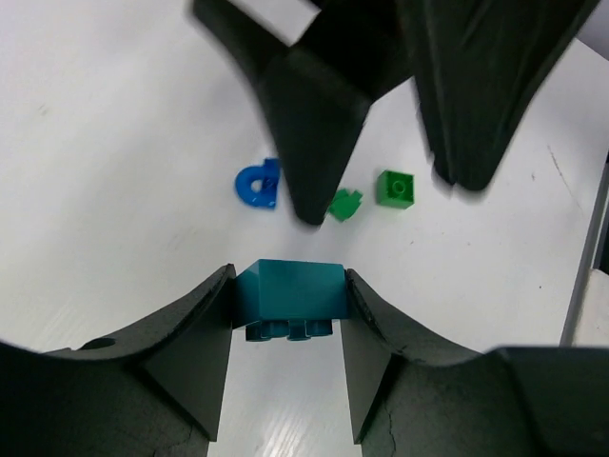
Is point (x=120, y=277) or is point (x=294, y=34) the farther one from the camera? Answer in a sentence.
Between point (x=120, y=277) and point (x=294, y=34), the greater distance from the camera belongs to point (x=294, y=34).
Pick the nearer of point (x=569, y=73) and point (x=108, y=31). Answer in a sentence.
The nearer to the camera, of point (x=569, y=73) and point (x=108, y=31), is point (x=108, y=31).
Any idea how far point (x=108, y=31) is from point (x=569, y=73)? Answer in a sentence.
The distance separating point (x=108, y=31) and point (x=569, y=73) is roughly 58.8 centimetres.
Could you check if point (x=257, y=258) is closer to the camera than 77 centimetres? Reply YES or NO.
YES.
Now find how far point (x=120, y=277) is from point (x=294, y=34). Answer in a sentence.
A string stretched from point (x=294, y=34) to point (x=120, y=277) would measure 31.6 centimetres.
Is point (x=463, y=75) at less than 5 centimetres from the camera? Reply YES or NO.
NO.
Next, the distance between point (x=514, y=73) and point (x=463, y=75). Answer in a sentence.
Going straight from point (x=514, y=73) to point (x=463, y=75) covers 1.7 centimetres.
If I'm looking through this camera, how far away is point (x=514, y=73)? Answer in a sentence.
The camera sees point (x=514, y=73) at a depth of 9.1 centimetres.
